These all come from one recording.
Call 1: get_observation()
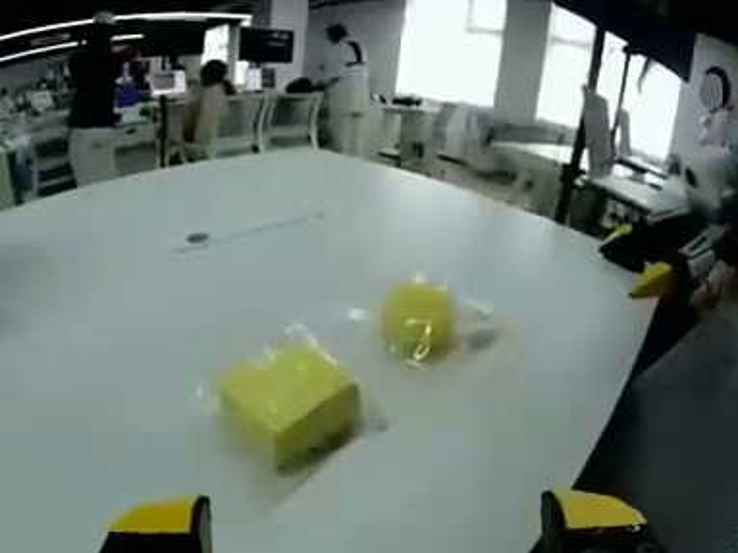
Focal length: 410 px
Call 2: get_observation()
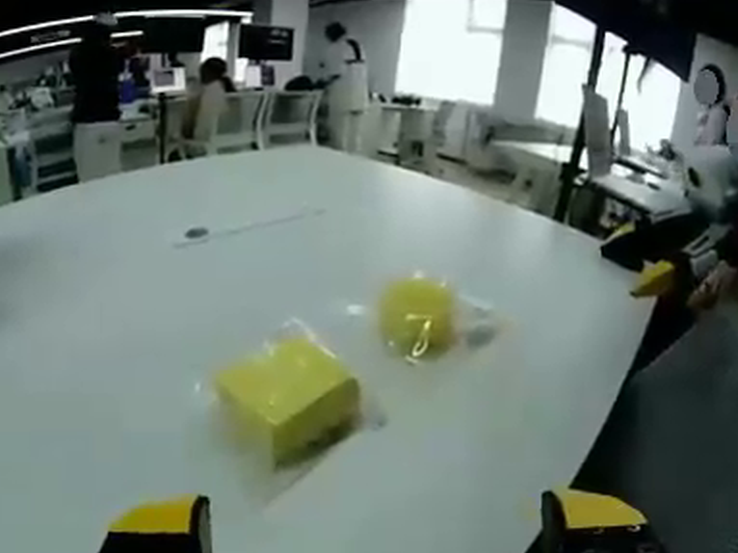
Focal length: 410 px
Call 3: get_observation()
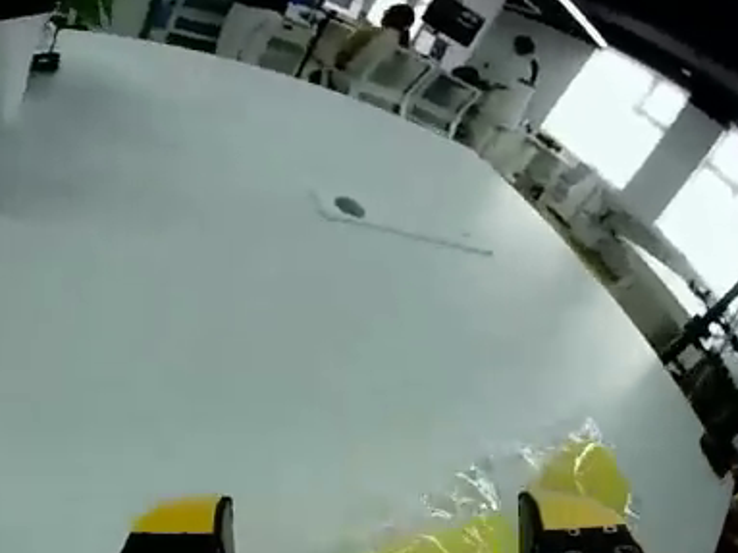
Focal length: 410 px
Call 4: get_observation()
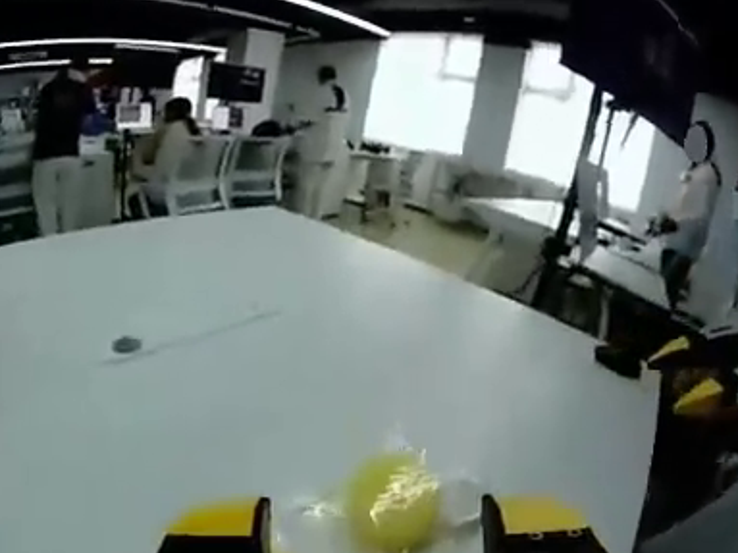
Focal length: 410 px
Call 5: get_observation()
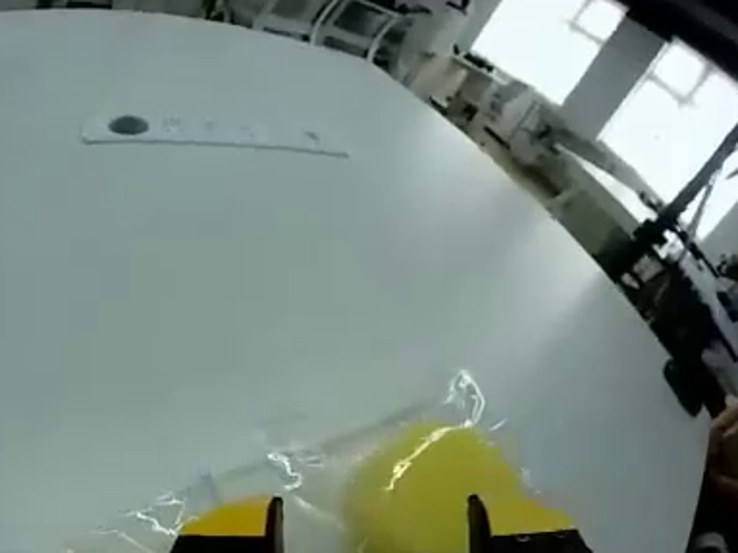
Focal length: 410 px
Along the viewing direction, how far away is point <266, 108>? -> approximately 0.472 m
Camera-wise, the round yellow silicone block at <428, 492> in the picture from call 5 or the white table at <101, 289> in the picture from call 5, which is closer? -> the round yellow silicone block
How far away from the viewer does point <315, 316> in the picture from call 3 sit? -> approximately 0.311 m
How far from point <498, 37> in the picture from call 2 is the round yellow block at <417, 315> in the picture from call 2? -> approximately 5.428 m
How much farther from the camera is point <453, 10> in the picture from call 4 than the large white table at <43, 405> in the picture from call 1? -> 3.767 m
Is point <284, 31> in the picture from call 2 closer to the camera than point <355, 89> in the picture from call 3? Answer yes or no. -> no
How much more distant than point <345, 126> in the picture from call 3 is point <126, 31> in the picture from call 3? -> approximately 1.266 m
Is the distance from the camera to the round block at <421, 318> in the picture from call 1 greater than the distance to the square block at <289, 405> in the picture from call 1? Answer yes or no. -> yes
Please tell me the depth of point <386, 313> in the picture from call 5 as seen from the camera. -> approximately 0.293 m
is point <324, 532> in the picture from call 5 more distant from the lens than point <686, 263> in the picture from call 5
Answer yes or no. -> no
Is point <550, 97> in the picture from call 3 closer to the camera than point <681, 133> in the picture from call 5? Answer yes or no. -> no
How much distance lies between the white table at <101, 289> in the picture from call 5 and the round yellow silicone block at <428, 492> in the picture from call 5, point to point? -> approximately 0.200 m
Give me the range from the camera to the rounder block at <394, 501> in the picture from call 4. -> approximately 0.275 m
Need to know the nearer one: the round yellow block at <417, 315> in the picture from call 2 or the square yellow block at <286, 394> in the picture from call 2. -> the square yellow block
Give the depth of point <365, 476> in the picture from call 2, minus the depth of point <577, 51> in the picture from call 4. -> -0.380 m
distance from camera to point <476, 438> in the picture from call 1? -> approximately 0.303 m
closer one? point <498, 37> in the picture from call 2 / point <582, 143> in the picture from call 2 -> point <582, 143> in the picture from call 2
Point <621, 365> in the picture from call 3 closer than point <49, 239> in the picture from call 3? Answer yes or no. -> no
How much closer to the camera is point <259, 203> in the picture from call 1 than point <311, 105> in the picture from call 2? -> 2.371 m
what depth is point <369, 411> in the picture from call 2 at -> approximately 0.318 m
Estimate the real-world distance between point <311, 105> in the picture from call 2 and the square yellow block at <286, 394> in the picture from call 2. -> approximately 3.275 m
